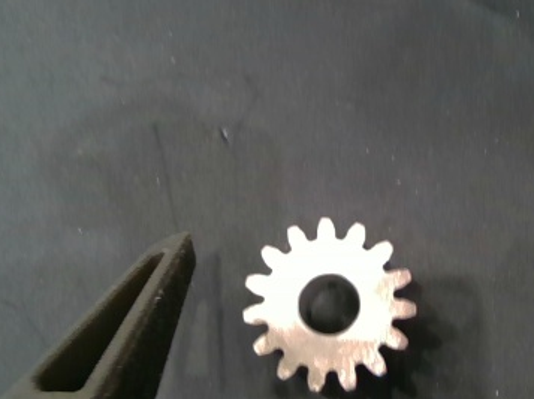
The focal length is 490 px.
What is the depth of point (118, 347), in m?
0.085
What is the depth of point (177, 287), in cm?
11.1
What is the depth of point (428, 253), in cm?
14.4
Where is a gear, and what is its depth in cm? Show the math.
Pixel: (326, 350)
Opposite edges: (253, 304), (415, 304)
Size in pixels = 415 - 253 = 162 px
Real size ~ 3.9 cm
Depth = focal length * real size / size in pixels = 490 * 3.9 / 162 = 11.8 cm
